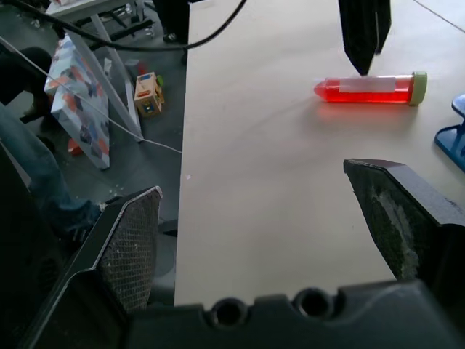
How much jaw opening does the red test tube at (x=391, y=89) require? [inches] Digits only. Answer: 1.1
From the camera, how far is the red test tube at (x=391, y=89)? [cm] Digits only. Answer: 29.2
